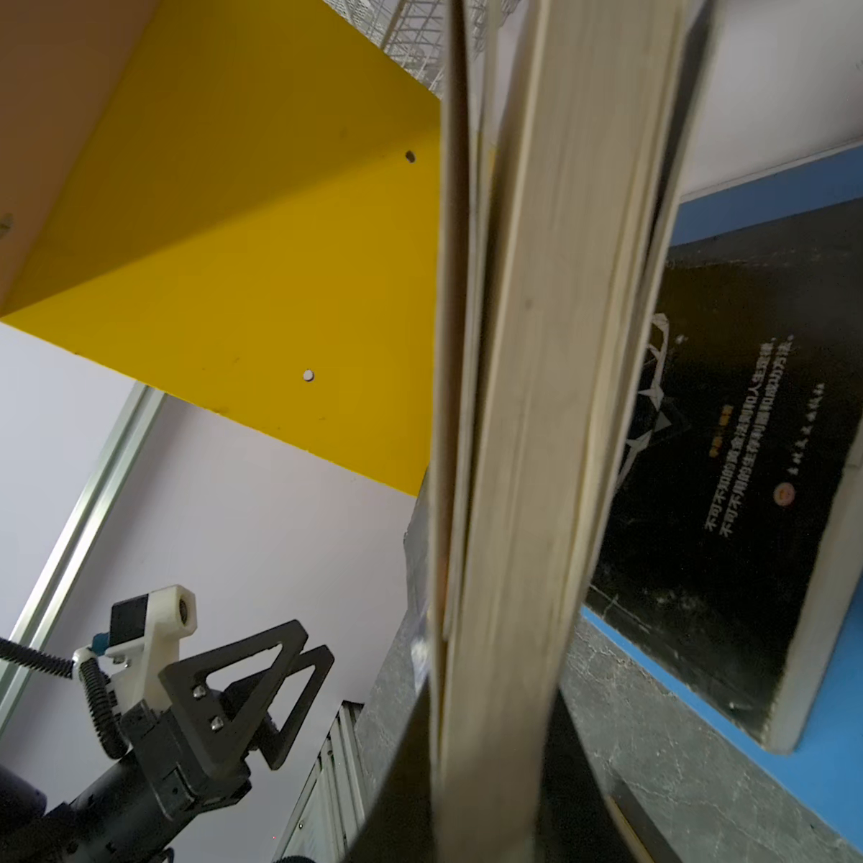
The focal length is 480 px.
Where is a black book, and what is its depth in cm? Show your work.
Pixel: (805, 313)
Edges: (671, 670), (843, 203)
Span in pixels = √((843 - 671)² + (670 - 203)²) = 498 px
Physical span ≈ 14.3 cm
Depth = focal length × physical span / span in pixels = 480 × 14.3 / 498 = 13.8 cm
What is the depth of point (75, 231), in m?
0.215
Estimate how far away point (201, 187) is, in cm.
23.4
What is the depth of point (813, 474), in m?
0.129
